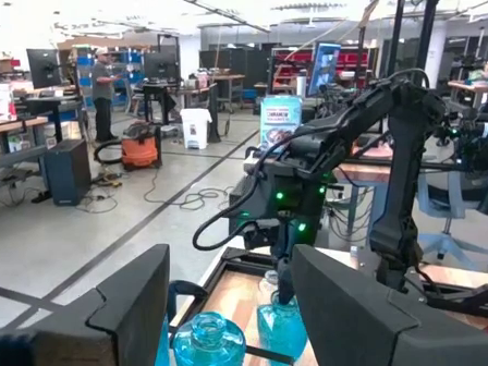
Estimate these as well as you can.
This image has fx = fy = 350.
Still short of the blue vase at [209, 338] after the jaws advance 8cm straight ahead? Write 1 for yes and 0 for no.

1

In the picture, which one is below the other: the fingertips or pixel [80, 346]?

pixel [80, 346]

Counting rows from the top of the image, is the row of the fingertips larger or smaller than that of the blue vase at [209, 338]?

smaller

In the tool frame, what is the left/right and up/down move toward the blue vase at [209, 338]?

left: 0.5cm, down: 17.6cm

